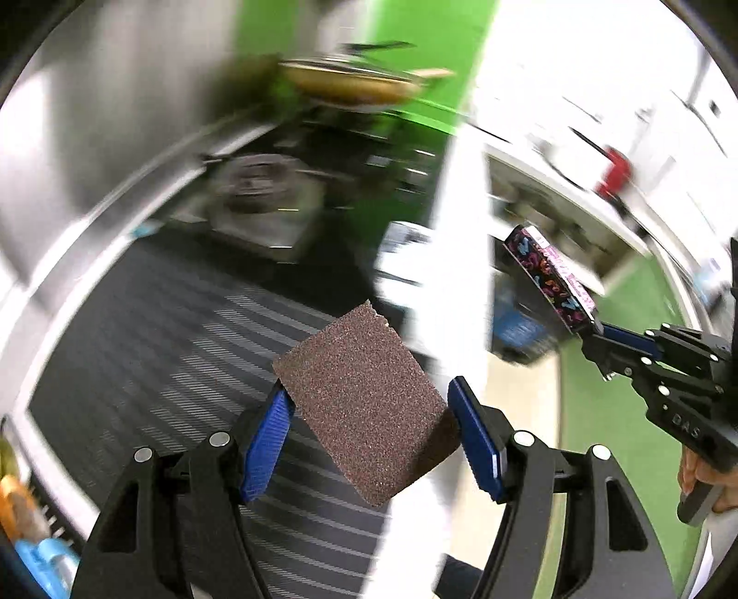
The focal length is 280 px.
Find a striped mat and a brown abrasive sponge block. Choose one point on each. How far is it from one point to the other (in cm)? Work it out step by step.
Striped mat: at (175, 360), depth ~ 22.7 cm
Brown abrasive sponge block: at (365, 406), depth ~ 10.1 cm
Gap in the image plane ~ 18.9 cm
Depth gap = 22.7 - 10.1 = 12.6 cm
Total distance = sqrt(gap in the image plane**2 + depth gap**2) = sqrt(18.9**2 + 12.6**2) = 22.7 cm
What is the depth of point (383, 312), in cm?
29.9
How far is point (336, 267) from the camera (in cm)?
32.1
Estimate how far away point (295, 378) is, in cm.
10.3
